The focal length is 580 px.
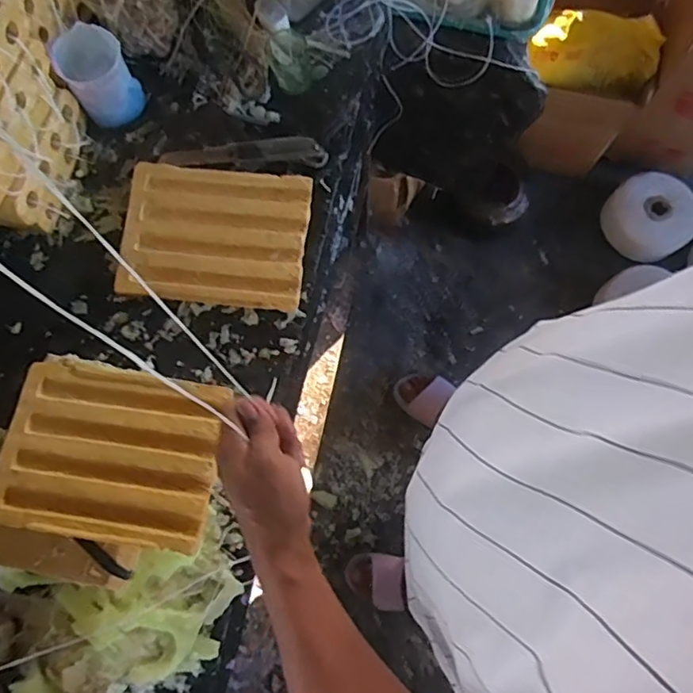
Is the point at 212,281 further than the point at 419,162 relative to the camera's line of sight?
No

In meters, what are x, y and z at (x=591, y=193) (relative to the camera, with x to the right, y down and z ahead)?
(0.687, -0.429, 1.640)

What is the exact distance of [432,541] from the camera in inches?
13.24

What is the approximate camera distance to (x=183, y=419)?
0.605 metres

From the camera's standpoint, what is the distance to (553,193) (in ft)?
5.134

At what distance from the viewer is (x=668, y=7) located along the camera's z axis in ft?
4.080

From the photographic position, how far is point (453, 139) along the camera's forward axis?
105.1 cm

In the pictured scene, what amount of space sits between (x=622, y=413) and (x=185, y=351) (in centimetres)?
55.0

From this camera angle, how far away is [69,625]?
2.004 feet

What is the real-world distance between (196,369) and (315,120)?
0.347 meters

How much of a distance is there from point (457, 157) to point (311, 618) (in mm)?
901

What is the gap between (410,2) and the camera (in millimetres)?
788

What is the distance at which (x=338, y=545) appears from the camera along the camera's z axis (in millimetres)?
1399

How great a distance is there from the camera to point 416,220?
1565 mm

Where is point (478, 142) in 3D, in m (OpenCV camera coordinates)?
(0.235, -0.364, 1.040)

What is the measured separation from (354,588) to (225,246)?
0.929 meters

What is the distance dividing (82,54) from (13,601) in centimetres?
64.4

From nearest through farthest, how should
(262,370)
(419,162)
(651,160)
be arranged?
(262,370), (419,162), (651,160)

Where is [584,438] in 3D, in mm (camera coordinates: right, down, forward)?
(101, 39, 246)

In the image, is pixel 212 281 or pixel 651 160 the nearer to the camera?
pixel 212 281

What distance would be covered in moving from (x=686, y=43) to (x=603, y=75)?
0.537ft

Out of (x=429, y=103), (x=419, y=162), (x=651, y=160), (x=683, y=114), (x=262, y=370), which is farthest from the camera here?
(x=651, y=160)
